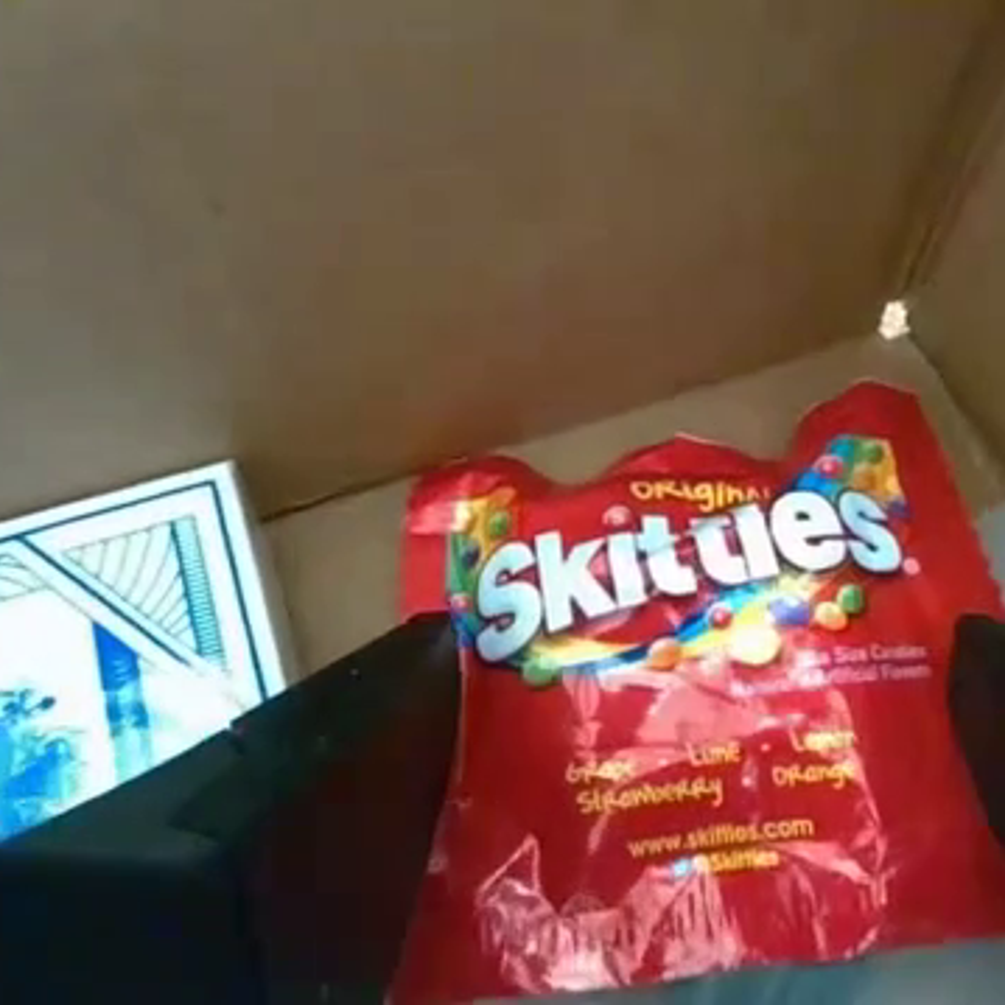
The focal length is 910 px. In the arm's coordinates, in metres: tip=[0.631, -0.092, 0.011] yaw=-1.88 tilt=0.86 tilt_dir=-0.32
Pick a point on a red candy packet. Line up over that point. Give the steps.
Red candy packet: pixel (715, 818)
Spot straight below the gripper: (712, 654)
Error right in the picture: about 0.000 m
Error up in the picture: about -0.019 m
Picture right, in the arm's axes = (cos(yaw), sin(yaw)) = (cos(-1.88), sin(-1.88)) = (-0.304, -0.953)
Picture up, in the arm's axes = (-sin(yaw), cos(yaw)) = (0.953, -0.304)
Move = error right * picture right + error up * picture up = 0.000 * (-0.304, -0.953) + (-0.019) * (0.953, -0.304) = (-0.018, 0.006) m
New position = tip + move = (0.631, -0.092) + (-0.018, 0.006) = (0.613, -0.086) m
Distance to move = sqrt((-0.018)^2 + 0.006^2) = 0.019 m
Lined up already (within 0.02 m)? 0.019 < 0.02, so yes
